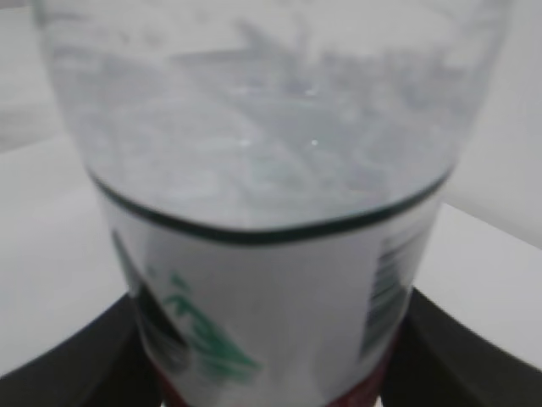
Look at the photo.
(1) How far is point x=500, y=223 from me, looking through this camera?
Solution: 36.9 cm.
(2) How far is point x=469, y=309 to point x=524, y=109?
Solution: 16.0 cm.
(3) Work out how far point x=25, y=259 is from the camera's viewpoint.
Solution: 28.2 cm.
